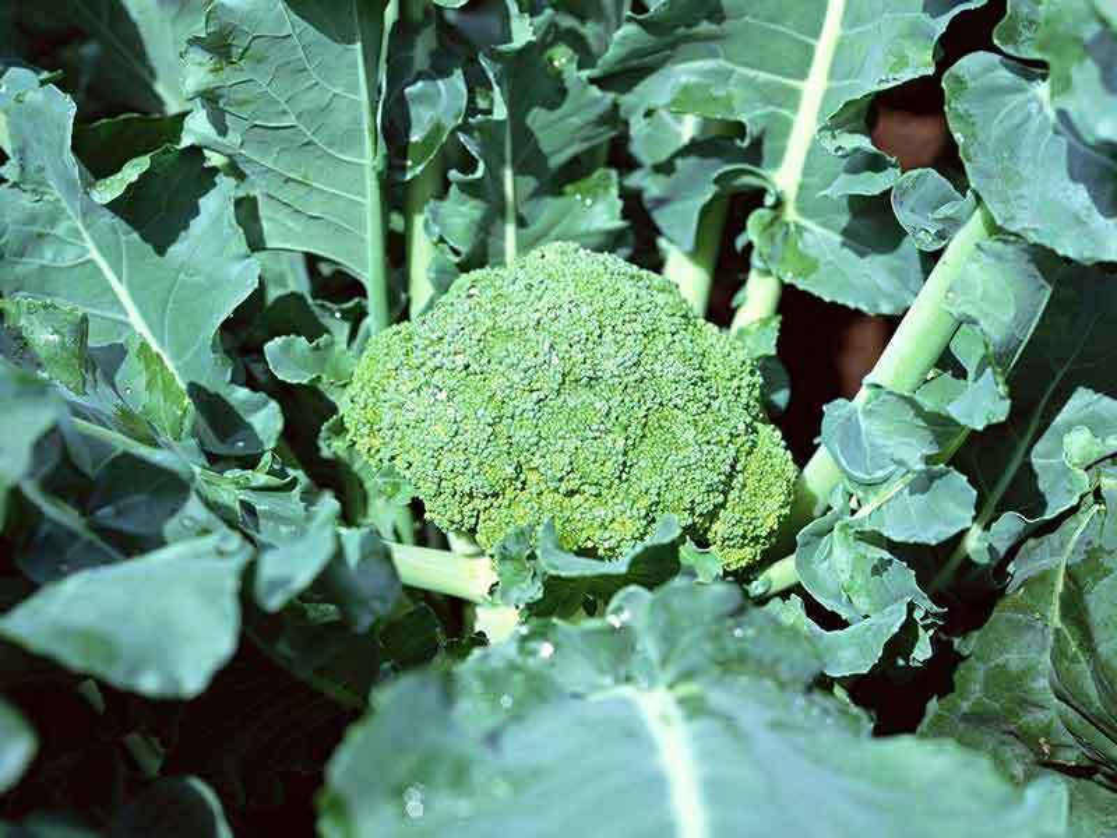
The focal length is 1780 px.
At its longest, the broccoli crown measures roughly 15 centimetres.
The distance separating the white leaf midrib at x=123, y=289 and the broccoli crown at x=573, y=408 is roughly 16 centimetres.
